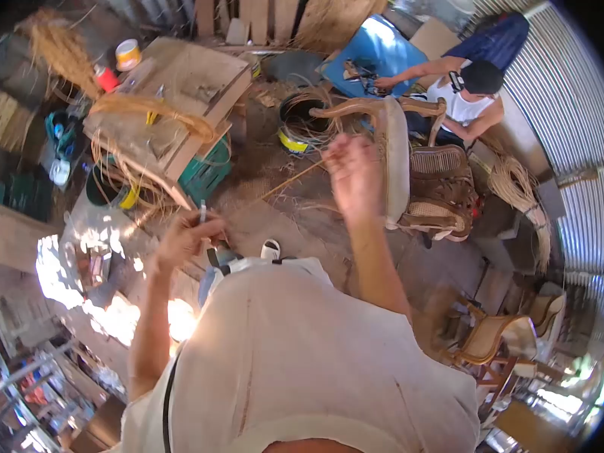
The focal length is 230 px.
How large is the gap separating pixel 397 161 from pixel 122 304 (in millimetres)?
1863

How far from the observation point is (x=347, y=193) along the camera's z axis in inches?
14.24

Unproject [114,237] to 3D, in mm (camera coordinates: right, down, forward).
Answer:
(-1275, 56, 1200)

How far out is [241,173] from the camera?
1.424 m

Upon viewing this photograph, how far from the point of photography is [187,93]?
0.597 meters

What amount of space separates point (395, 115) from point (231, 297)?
3.208ft

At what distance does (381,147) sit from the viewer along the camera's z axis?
89.2cm

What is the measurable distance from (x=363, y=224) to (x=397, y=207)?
0.575 m

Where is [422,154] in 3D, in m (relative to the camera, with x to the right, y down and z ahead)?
(0.761, -0.460, 1.276)

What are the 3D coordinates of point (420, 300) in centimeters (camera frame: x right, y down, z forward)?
(94.8, 56.7, 159.3)

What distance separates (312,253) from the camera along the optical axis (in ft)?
4.775

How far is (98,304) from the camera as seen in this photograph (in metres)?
1.181

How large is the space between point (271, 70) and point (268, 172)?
2.903 feet

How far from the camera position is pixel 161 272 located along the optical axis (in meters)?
0.310

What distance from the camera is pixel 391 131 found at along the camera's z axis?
0.874m

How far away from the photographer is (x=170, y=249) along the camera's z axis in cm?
32.2
